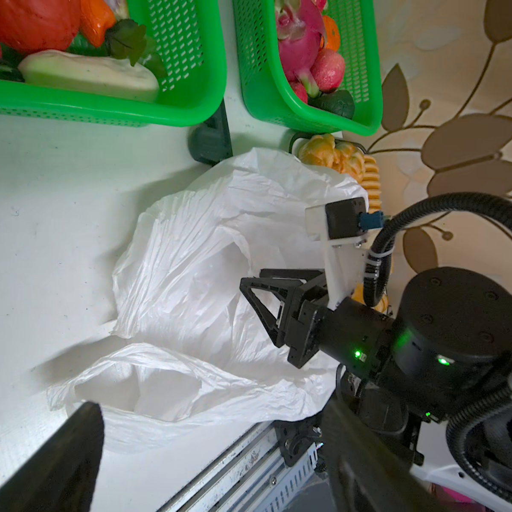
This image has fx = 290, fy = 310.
[request] the depth at the white plastic bag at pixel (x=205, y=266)?
[reply] I'd estimate 357 mm.
[request] How far to the left or right of where the gripper is pointing is the white plastic bag?
[reply] 8 mm to the left to line up with the white plastic bag.
